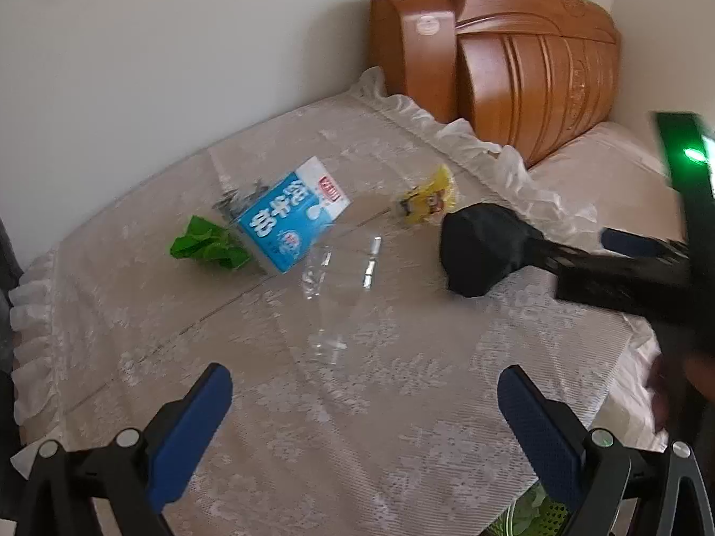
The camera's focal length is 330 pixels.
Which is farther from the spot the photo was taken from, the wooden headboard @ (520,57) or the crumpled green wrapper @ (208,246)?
the wooden headboard
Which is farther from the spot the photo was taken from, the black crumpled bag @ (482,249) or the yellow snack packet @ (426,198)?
the yellow snack packet
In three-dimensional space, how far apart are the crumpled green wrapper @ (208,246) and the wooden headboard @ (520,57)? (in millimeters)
748 mm
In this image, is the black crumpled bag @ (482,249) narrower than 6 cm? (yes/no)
no
